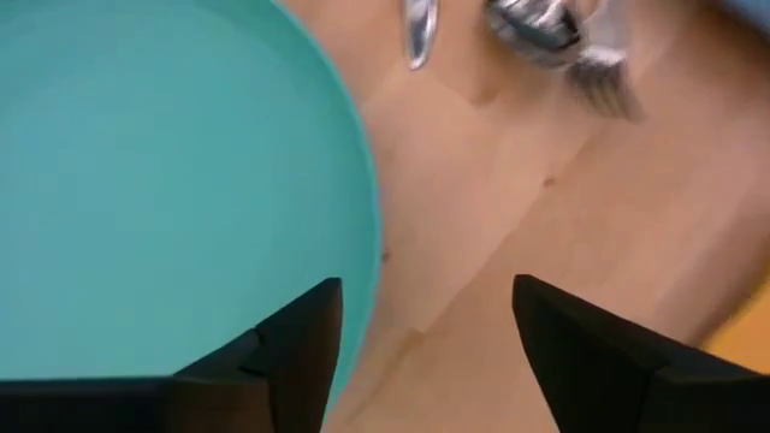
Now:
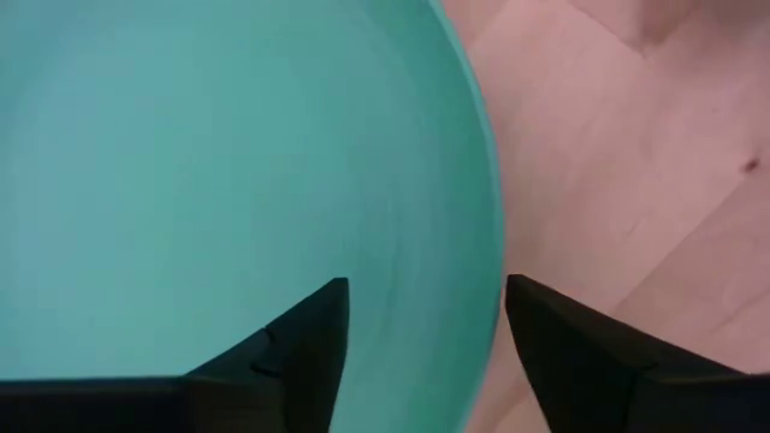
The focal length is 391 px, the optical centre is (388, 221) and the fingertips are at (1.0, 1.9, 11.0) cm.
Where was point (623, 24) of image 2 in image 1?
[468, 89]
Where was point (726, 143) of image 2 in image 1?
[533, 167]
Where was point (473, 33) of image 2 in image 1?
[364, 95]
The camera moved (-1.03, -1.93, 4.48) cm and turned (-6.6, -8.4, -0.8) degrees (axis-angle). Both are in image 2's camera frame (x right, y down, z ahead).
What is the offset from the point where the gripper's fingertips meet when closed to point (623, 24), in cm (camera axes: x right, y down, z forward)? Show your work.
Same point in image 1: (468, 89)
Lens distortion: small
Without the rotation = (468, 89) rotated by (6.6, 8.4, 0.8) degrees = (538, 31)
Parallax in x = 538 − 623 = -85 px
Pixels from centre = 538 − 388 = 150 px
Depth = (focal length × move right − pixels from centre × move ahead) ÷ parallax = (391 × (-1.03) − 150 × 4.48) ÷ (-85) = (-402.73 − 672) ÷ (-85) = -1074.73 ÷ (-85) = 12.6 cm
Right of the camera ≈ 7.7 cm
Down from the camera ≈ -6.4 cm
Offset = (right, down, depth) − fingertips = (7.7, -6.4, 12.6) − (1.0, 1.9, 11.0) = (6.7, -8.3, 1.6) cm
Between the fingers? no
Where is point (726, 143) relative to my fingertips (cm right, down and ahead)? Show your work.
Same point in image 1: (533, 167)
Lens distortion: small
Without the rotation = (533, 167) rotated by (6.6, 8.4, 0.8) degrees = (608, 117)
Parallax in x = 608 − 726 = -118 px
Pixels from centre = 608 − 388 = 220 px
Depth = (focal length × move right − pixels from centre × move ahead) ÷ parallax = (391 × (-1.03) − 220 × 4.48) ÷ (-118) = (-402.73 − 985.6) ÷ (-118) = -1388.33 ÷ (-118) = 11.8 cm
Right of the camera = (x − centre x) × depth ÷ focal length = (726 − 388) × 11.8 ÷ 391 = 10.2 cm
Down from the camera = (y − centre y) × depth ÷ focal length = (143 − 221) × 11.8 ÷ 391 = -2.4 cm
Offset = (right, down, depth) − fingertips = (10.2, -2.4, 11.8) − (1.0, 1.9, 11.0) = (9.2, -4.3, 0.8) cm
Between the fingers? no
